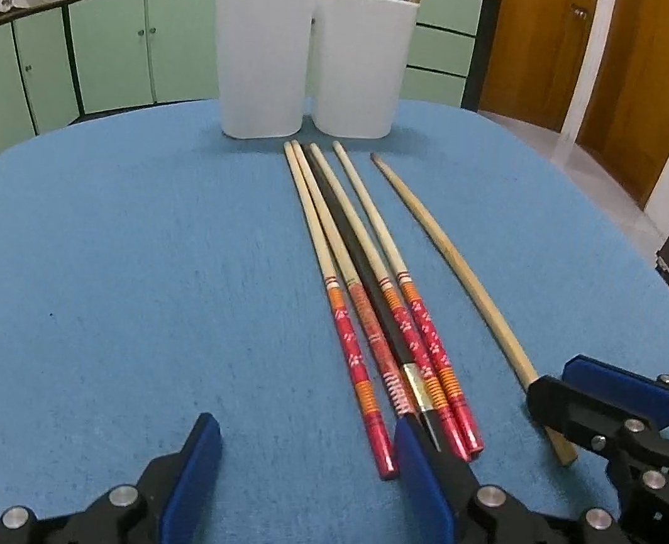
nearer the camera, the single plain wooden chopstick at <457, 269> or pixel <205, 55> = single plain wooden chopstick at <457, 269>
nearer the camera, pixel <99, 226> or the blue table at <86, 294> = blue table at <86, 294>
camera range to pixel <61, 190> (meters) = 0.23
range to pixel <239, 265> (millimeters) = 181
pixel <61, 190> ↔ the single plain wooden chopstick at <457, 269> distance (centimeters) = 27
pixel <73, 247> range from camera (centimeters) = 18
